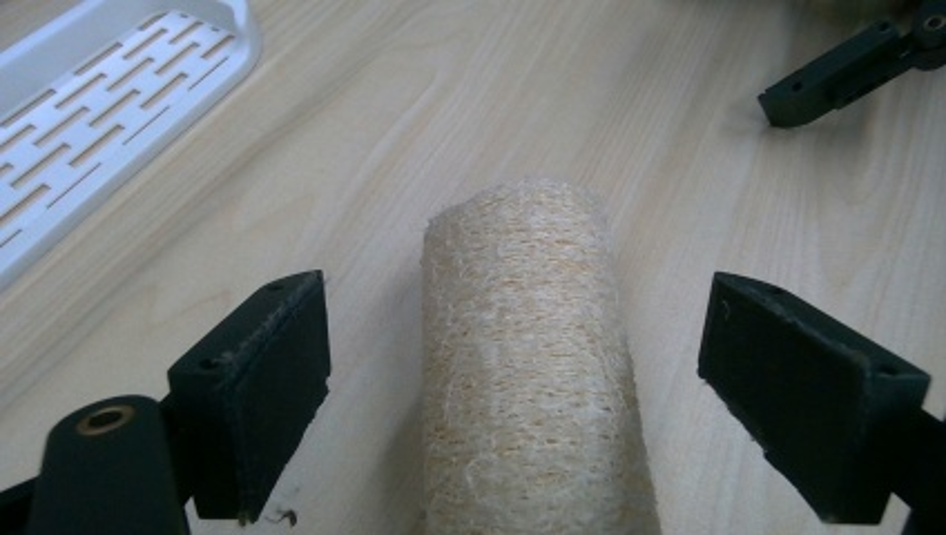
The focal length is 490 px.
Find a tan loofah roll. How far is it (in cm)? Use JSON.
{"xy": [534, 442], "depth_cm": 8.6}
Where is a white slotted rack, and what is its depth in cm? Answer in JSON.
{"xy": [119, 72], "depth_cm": 18.9}
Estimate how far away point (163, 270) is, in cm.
15.2
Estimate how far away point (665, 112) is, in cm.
19.0
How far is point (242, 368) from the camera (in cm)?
6.5
